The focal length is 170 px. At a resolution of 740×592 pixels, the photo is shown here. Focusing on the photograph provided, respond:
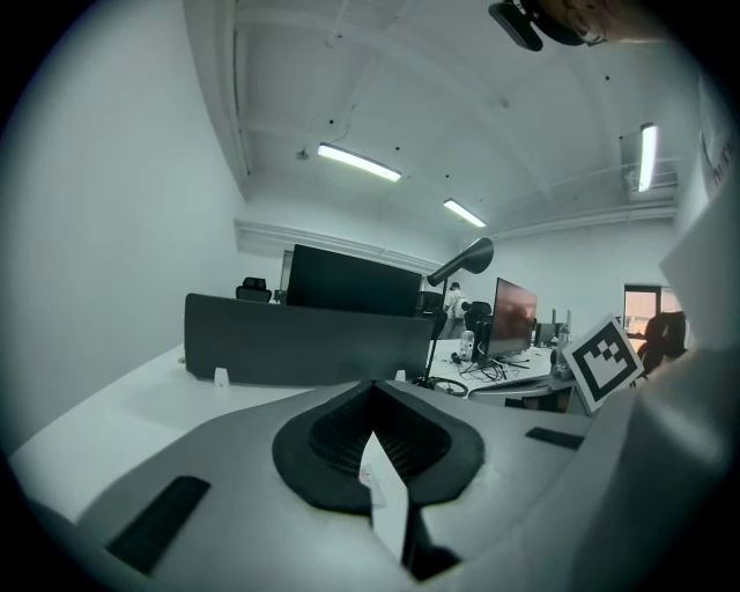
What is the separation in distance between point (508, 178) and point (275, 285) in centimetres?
481.4

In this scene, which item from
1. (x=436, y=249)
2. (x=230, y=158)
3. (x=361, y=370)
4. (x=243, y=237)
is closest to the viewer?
(x=361, y=370)

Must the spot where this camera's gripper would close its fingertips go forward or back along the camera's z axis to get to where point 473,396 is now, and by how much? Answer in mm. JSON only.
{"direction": "forward", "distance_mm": 69}

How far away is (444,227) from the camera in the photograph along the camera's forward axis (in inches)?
170.37

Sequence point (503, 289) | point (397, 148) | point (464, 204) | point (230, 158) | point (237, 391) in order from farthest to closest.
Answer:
1. point (464, 204)
2. point (397, 148)
3. point (230, 158)
4. point (503, 289)
5. point (237, 391)

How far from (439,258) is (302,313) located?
437.6 centimetres

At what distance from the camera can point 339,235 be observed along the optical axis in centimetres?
331.0

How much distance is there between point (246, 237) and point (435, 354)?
143.02 inches

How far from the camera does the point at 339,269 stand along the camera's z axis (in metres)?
0.664

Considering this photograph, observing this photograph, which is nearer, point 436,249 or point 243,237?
point 243,237

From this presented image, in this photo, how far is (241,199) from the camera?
238.1cm

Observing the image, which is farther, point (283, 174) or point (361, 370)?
point (283, 174)

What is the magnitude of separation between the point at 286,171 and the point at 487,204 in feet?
14.021

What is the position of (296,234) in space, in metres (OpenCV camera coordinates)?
(-1.360, -1.077, 2.914)

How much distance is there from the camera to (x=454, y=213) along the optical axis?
374.8 cm

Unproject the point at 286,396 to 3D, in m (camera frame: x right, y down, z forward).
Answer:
(-0.241, 0.289, 0.421)

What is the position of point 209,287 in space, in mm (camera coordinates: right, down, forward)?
(-2111, -83, 1788)

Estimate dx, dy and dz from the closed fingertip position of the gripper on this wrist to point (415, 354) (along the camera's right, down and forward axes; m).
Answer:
(0.159, 0.179, 0.526)

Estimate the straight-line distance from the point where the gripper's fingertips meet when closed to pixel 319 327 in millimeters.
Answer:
416

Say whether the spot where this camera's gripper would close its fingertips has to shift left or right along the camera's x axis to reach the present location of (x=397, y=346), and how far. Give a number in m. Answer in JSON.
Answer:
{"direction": "right", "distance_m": 0.082}

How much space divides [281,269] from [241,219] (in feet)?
3.908

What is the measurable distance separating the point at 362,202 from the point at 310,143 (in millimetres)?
1552

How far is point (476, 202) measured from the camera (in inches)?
127.97

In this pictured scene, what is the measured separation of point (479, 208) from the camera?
3400 mm

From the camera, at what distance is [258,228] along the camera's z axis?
2.670 meters

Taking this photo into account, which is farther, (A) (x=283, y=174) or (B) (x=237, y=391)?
(A) (x=283, y=174)

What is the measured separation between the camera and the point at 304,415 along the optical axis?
6.3 centimetres
